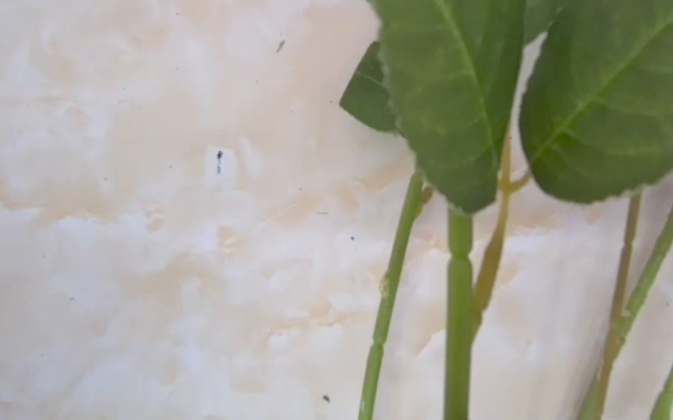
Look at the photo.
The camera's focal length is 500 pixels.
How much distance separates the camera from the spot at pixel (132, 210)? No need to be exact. 212 millimeters
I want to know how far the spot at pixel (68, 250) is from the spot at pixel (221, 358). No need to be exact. 71 millimeters
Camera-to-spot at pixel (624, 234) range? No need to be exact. 168 millimeters
